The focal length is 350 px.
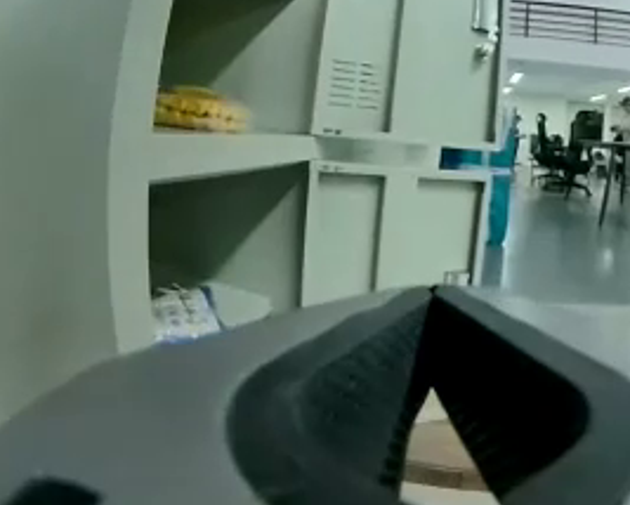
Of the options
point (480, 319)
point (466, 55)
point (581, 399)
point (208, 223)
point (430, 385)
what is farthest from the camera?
point (208, 223)

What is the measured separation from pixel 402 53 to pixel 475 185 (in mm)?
215

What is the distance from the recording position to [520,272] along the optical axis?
1.667 metres

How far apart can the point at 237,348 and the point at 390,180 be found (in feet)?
1.286

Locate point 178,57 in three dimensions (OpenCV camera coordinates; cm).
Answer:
(-23.0, -28.0, 50.6)

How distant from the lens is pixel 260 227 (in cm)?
52.0

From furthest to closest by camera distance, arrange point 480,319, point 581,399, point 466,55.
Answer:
point 466,55
point 480,319
point 581,399

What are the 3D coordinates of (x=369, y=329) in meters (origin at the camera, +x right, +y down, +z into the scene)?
(0.013, 0.020, 0.096)

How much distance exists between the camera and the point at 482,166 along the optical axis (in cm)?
191.4

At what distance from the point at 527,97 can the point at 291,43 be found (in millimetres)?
4705

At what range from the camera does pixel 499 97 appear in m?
0.403

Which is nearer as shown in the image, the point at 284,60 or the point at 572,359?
the point at 572,359

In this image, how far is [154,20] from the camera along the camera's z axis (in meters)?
0.187

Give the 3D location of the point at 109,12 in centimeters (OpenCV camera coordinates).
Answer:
(-13.3, -12.6, 17.8)

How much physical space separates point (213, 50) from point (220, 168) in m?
0.296

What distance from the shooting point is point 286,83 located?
1.455 ft

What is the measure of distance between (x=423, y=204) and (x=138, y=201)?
35.4cm

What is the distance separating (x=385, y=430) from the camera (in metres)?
0.102

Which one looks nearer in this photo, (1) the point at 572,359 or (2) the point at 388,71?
(1) the point at 572,359

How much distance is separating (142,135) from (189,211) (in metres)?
0.359

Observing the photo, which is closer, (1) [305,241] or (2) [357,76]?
(2) [357,76]

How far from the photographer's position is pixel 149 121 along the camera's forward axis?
215 millimetres

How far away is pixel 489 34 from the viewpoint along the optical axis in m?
0.373
